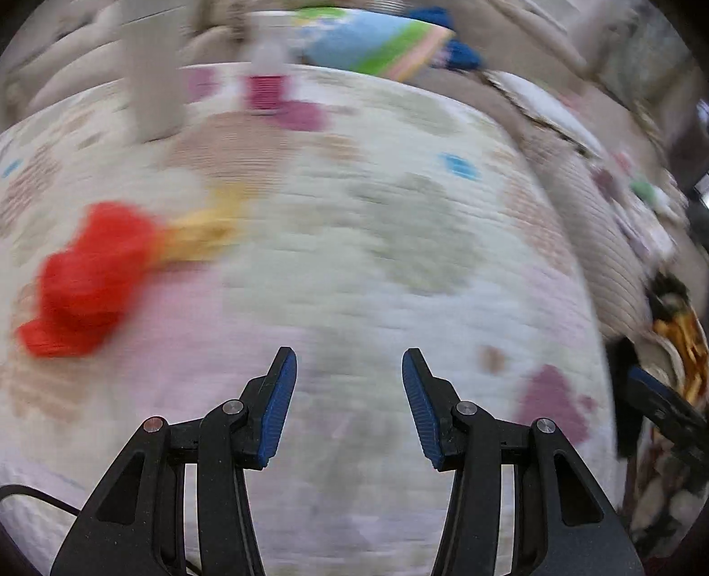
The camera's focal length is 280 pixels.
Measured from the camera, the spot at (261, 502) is 10.3cm away.
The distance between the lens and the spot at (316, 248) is 17.4cm.
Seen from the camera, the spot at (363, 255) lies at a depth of 18.1cm.
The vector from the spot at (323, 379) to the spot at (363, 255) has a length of 8.3cm.
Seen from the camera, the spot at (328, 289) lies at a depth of 16.4cm.
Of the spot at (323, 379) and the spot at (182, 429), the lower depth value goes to the spot at (182, 429).
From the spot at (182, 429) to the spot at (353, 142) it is 25.2cm.
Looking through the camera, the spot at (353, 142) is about 23.4cm away.
